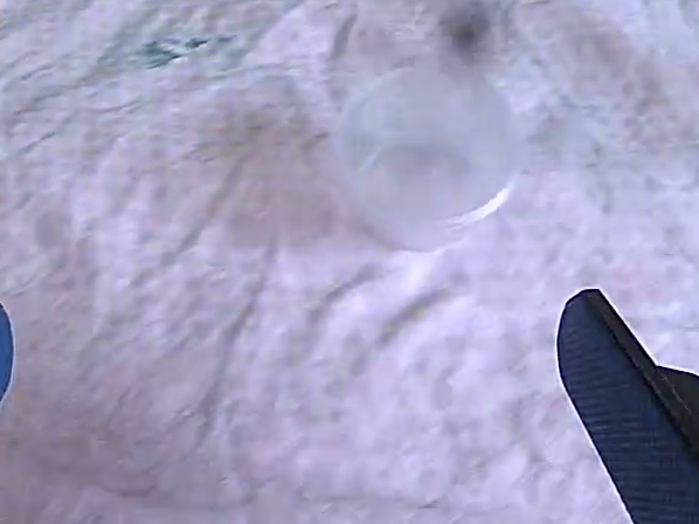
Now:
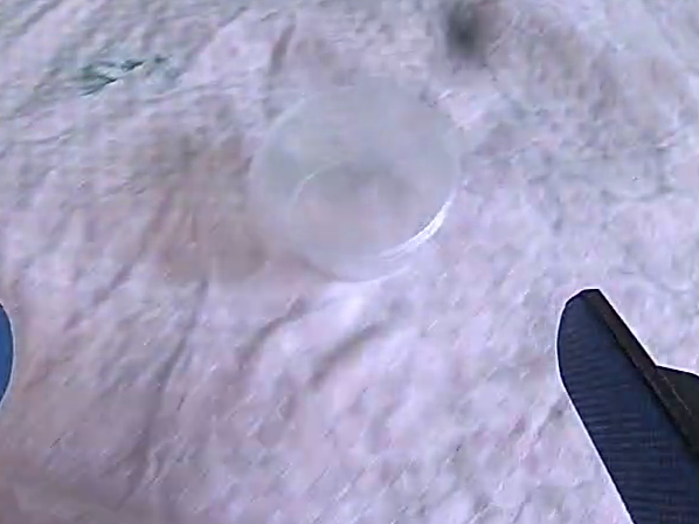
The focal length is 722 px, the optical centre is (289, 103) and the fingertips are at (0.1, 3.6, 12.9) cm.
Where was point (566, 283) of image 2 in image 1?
[614, 261]
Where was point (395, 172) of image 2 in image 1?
[456, 152]
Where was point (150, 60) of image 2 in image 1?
[214, 39]
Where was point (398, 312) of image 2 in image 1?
[458, 281]
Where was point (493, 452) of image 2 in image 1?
[547, 413]
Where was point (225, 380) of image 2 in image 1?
[294, 339]
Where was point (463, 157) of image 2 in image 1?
[519, 142]
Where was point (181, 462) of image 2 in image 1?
[251, 415]
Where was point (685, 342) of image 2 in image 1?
out of view
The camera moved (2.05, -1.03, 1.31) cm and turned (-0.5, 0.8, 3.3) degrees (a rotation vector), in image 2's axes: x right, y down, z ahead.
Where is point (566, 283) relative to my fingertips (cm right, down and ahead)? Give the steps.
Match in image 1: (614, 261)
Lens distortion: noticeable, but triangulation still works here
Corrected for the turn = (614, 261) rotated by (0.5, -0.8, -3.3) degrees = (610, 235)
Disparity in y = 235 - 283 = -48 px
Pixels from centre = 235 - 103 = 132 px
Depth = (focal length * move down - pixels from centre * move ahead) / disparity = (722 * (-1.03) - 132 * 1.31) / (-48) = (-743.66 - 172.92) / (-48) = -916.58 / (-48) = 19.1 cm
Right of the camera ~ 7.9 cm
Down from the camera ~ 5.1 cm
From the fingertips = (right, down, depth) - fingertips = (7.9, 5.1, 19.1) - (0.1, 3.6, 12.9) = (7.8, 1.5, 6.2) cm
Between the fingers? no
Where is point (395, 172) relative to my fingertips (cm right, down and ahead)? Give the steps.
Match in image 1: (456, 152)
Lens distortion: small
Corrected for the turn = (456, 152) rotated by (0.5, -0.8, -3.3) degrees = (448, 136)
Disparity in x = 448 - 395 = 53 px
Pixels from centre = 448 - 289 = 159 px
Depth = (focal length * move right - pixels from centre * move ahead) / disparity = (722 * 2.05 - 159 * 1.31) / 53 = (1480.1 - 208.29) / 53 = 1271.81 / 53 = 24.0 cm
Right of the camera = (x - centre x) * depth / focal length = (395 - 289) * 24.0 / 722 = 3.5 cm
Down from the camera = (y - centre y) * depth / focal length = (172 - 103) * 24.0 / 722 = 2.3 cm
From the fingertips = (right, down, depth) - fingertips = (3.5, 2.3, 24.0) - (0.1, 3.6, 12.9) = (3.4, -1.3, 11.1) cm
Between the fingers? no
